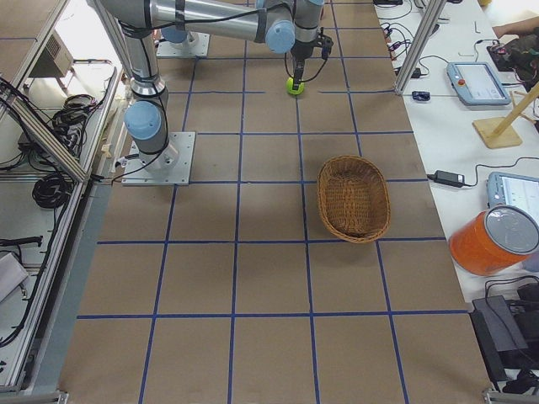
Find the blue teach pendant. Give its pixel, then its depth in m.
(473, 83), 1.524 m
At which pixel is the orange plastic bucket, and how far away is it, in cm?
(497, 238), 92.2 cm
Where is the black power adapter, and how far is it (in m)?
(448, 178), 1.254 m
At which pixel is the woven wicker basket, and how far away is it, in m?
(354, 196), 1.129 m
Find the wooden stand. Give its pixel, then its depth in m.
(497, 132), 1.367 m
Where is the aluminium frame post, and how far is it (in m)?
(431, 18), 1.102 m
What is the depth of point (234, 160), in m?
1.234
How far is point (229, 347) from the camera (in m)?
0.905
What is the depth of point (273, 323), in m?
0.934
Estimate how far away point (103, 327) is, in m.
0.931
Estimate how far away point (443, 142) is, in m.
1.370
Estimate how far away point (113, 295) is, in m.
0.978
